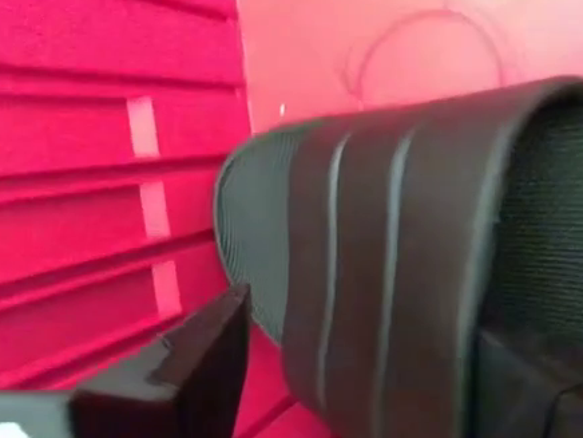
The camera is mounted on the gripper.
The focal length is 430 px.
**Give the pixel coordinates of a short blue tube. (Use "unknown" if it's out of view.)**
unknown

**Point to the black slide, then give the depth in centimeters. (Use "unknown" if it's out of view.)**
399,251, 10 centimetres

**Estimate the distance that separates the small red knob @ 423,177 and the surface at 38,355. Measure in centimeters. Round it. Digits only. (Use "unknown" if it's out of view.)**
unknown

